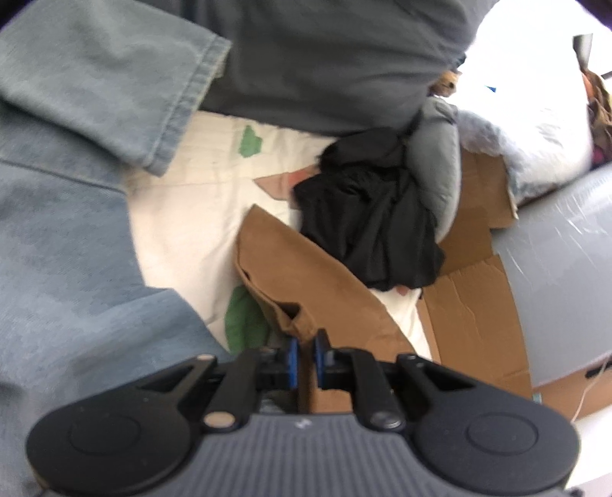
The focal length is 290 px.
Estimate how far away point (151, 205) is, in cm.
20.1
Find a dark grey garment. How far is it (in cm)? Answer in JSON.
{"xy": [334, 68], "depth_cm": 27.7}
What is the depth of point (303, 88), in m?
0.297
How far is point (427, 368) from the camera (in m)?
0.087
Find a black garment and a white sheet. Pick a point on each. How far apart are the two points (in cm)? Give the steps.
Black garment: pixel (364, 213), depth ≈ 36.0 cm
White sheet: pixel (186, 216), depth ≈ 22.3 cm
Gap in the image plane ≈ 18.1 cm
Depth gap = 36.0 - 22.3 = 13.7 cm
Total distance = √(gap in the image plane² + depth gap²) = √(18.1² + 13.7²) = 22.7 cm
